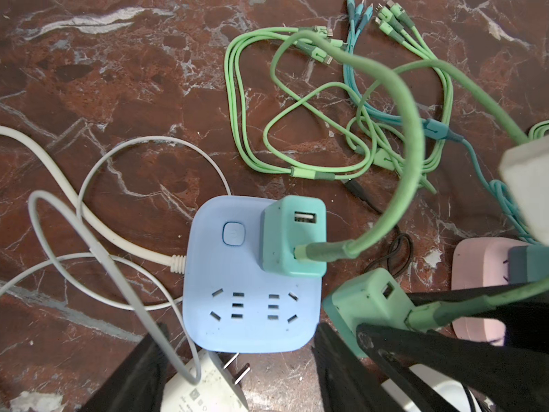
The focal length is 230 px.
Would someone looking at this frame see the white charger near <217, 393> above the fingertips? no
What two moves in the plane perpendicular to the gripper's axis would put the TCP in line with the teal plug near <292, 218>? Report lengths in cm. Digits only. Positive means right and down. 2.8, -2.7
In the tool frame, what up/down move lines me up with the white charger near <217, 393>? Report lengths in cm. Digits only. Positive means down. 8.2
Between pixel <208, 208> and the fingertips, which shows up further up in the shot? pixel <208, 208>
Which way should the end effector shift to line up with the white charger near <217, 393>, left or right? left
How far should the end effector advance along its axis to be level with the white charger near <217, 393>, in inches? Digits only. 0.9
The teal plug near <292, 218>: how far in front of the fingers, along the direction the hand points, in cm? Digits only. 4.5
